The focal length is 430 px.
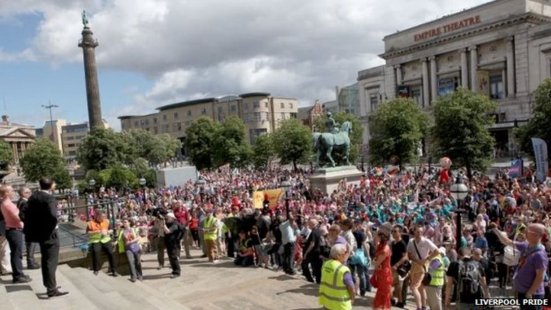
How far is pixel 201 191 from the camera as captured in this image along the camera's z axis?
30719mm

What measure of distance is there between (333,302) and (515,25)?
182 ft

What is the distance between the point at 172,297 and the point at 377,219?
7.83m

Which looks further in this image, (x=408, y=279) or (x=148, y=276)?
(x=148, y=276)

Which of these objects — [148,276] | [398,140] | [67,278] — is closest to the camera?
[67,278]

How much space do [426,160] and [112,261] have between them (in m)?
50.9

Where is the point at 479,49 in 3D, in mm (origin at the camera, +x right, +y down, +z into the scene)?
(26229, -13568, 55875)

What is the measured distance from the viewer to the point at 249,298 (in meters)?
9.36

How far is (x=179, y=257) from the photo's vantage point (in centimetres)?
1444

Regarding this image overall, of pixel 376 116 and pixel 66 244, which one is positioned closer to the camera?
pixel 66 244

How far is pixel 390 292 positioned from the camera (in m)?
8.73

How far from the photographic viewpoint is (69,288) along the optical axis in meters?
8.37

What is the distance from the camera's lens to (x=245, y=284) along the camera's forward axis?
34.2 ft

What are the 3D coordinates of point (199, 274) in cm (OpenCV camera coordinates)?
(-205, 320, 1164)

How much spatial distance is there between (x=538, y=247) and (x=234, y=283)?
6930mm

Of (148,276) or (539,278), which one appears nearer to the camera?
(539,278)

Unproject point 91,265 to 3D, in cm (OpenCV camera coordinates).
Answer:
(-523, 314, 1234)

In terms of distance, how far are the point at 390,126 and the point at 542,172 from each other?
1994 centimetres

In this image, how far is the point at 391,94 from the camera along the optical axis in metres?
68.4

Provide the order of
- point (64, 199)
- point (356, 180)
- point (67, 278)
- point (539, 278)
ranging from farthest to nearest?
point (64, 199) > point (356, 180) > point (67, 278) > point (539, 278)

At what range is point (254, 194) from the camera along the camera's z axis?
1848 cm

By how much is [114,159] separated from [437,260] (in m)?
53.3

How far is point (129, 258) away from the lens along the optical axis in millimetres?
11109
